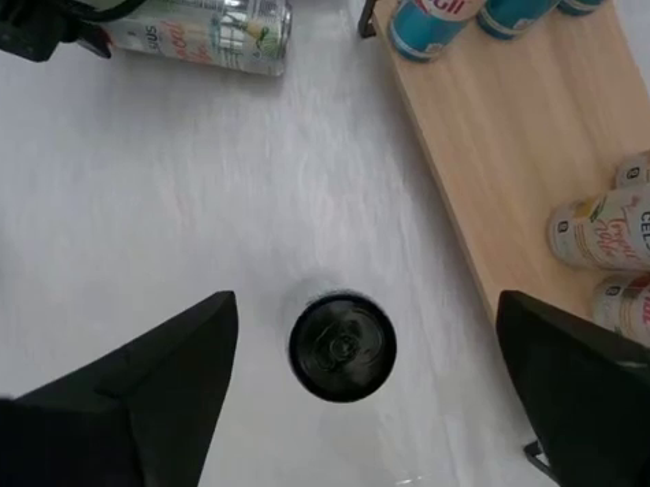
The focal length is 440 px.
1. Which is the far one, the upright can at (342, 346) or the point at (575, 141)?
The point at (575, 141) lies farther out.
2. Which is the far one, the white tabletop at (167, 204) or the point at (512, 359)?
The white tabletop at (167, 204) lies farther out.
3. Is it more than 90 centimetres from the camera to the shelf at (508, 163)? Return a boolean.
false
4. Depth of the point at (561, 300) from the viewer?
The depth is 35.3 centimetres.
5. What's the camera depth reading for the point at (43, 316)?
Roughly 35.4 centimetres.
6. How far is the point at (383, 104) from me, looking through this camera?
Its depth is about 39.3 centimetres.
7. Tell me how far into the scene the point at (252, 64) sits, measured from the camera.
About 35.0 centimetres.
